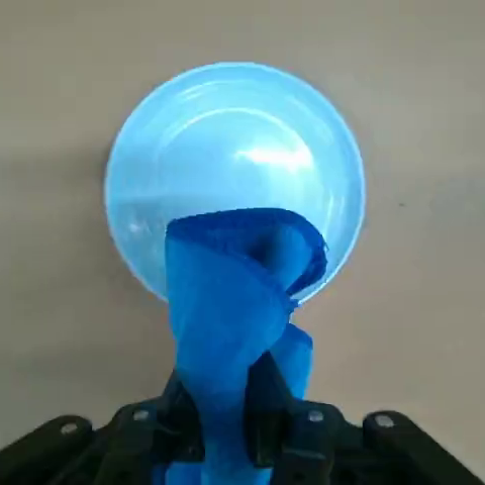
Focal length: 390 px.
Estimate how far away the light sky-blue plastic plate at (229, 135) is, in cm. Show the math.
Real span ≈ 19.5 cm
Edge pixels: (106, 178), (364, 184)
Span in pixels = √((364 − 106)² + (184 − 178)²) = 258 px
Distance = focal length × real span ÷ span in pixels = 390 × 19.5 ÷ 258 = 29.5 cm
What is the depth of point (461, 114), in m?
0.325
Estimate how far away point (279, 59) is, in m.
0.301
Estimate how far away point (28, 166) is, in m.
0.300
